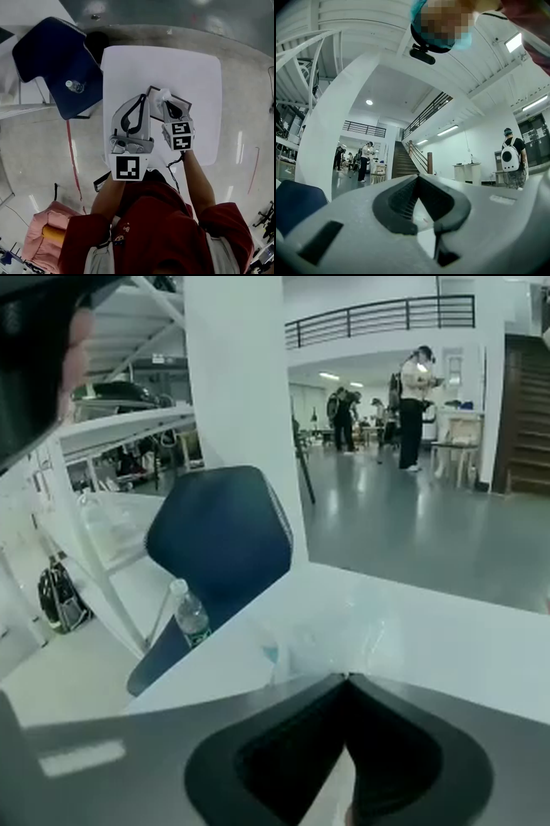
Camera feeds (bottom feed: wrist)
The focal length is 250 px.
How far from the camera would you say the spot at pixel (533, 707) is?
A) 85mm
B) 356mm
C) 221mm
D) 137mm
D)
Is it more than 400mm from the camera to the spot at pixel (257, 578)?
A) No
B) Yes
B)
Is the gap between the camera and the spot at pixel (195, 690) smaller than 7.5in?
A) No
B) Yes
A)
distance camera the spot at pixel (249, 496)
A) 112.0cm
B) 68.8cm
B)
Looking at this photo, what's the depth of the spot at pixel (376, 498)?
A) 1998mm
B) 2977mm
A)
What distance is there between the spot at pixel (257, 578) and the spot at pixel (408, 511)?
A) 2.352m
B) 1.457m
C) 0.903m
B)
